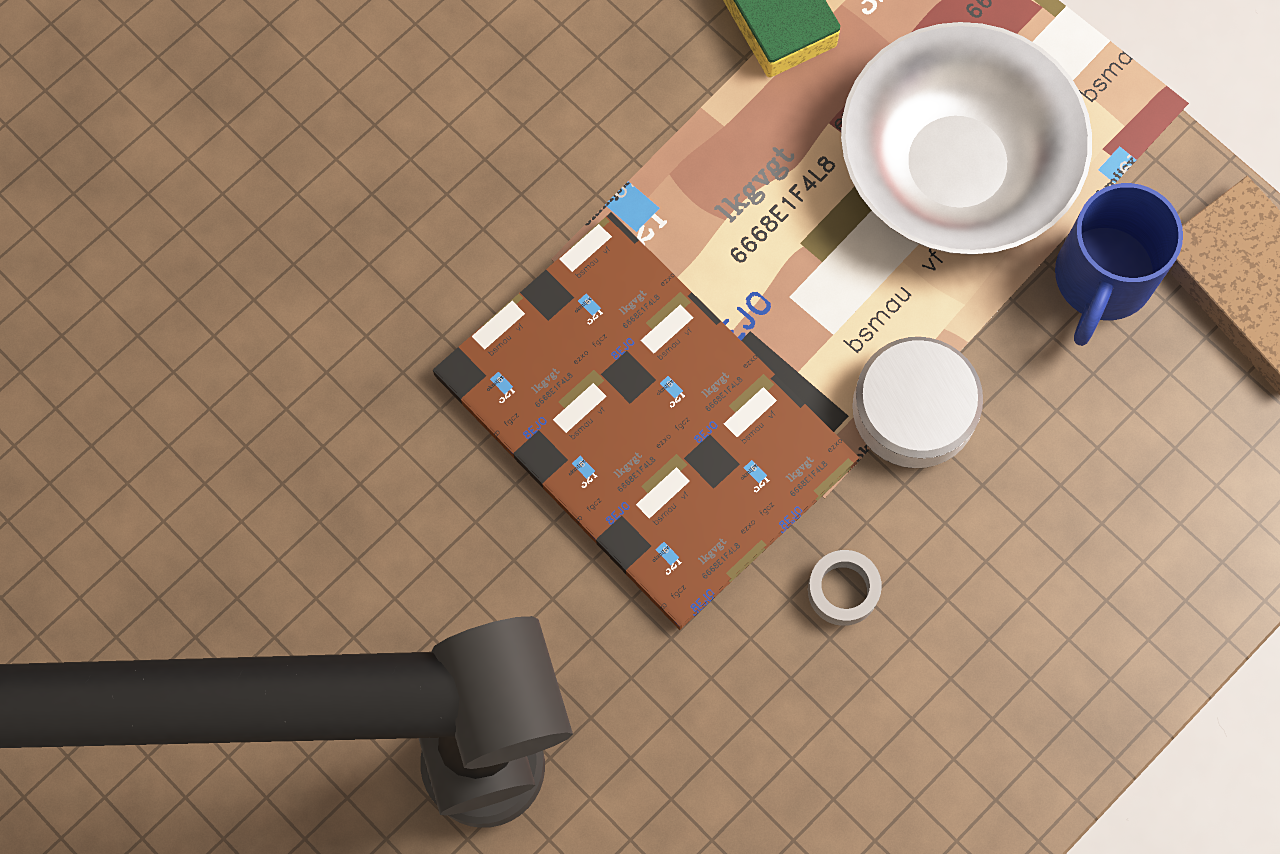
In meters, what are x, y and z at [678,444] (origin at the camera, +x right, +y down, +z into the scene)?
(0.026, 0.012, 1.423)

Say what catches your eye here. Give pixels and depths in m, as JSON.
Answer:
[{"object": "book", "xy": [646, 419], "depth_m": 1.428}]

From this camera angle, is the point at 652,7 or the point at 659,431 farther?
the point at 652,7

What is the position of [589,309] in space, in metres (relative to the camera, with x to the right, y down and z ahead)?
(-0.035, -0.081, 1.449)

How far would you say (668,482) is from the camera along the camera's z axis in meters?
1.416

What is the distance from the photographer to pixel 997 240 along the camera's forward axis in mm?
1451

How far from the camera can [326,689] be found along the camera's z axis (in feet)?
3.665

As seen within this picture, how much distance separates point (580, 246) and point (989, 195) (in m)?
0.290

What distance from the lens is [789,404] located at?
1.430m

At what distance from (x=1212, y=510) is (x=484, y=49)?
604 mm

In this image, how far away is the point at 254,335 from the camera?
1462 mm

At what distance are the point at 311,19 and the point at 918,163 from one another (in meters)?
0.449

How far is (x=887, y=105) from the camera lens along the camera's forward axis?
4.883ft

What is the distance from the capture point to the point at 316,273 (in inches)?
58.05

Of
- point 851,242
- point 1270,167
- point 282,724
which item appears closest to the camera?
point 282,724

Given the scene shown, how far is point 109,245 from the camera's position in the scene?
1481 mm

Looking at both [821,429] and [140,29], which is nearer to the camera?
[821,429]

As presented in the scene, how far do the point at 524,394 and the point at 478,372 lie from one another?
3.5 centimetres
